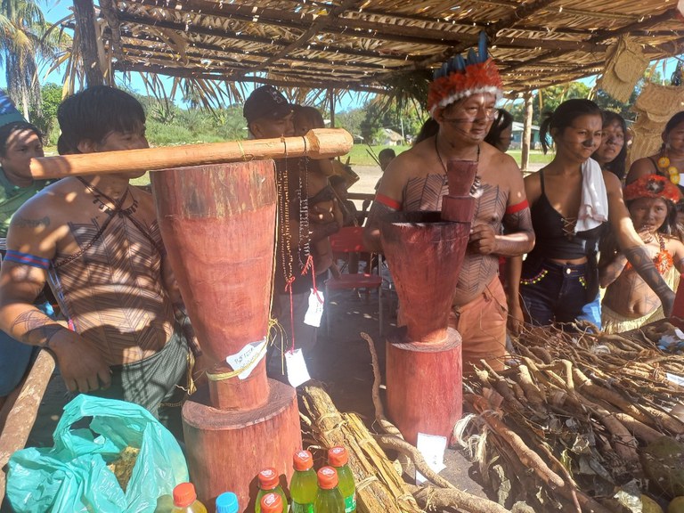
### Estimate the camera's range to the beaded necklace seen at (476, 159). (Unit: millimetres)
1554

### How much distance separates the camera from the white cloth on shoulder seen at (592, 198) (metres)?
1.902

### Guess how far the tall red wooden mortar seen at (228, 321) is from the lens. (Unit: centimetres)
87.1

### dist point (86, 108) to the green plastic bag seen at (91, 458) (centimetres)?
80.6

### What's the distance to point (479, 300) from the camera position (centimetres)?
158.9

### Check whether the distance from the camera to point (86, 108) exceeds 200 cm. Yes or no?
No

